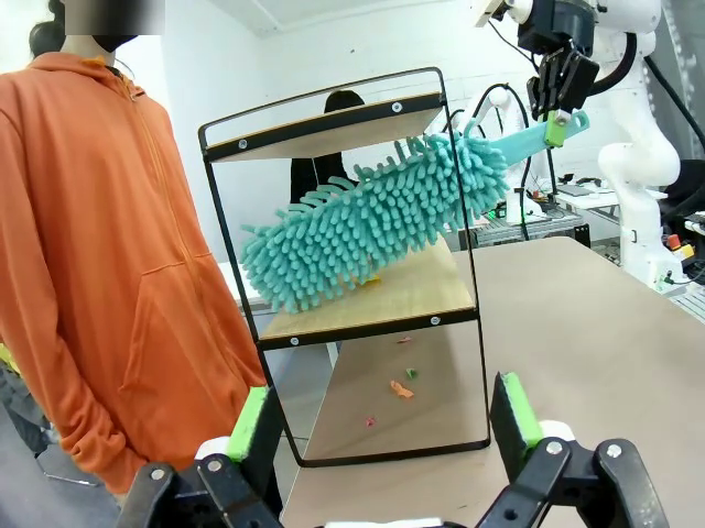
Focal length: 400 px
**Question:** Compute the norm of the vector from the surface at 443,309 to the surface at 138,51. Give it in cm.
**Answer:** 192.8 cm

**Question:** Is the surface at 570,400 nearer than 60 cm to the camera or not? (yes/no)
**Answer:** yes

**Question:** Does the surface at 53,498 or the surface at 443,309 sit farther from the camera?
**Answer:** the surface at 53,498

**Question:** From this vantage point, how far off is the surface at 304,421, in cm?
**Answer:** 186.8 cm

